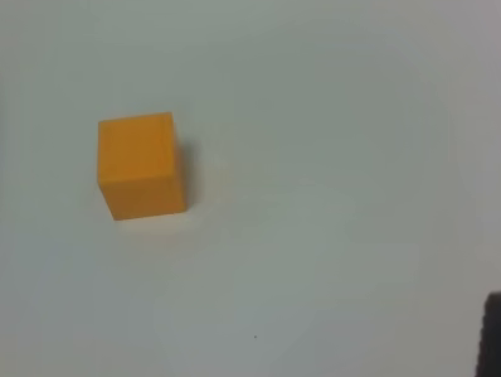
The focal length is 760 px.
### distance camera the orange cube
Estimated at 332 mm.

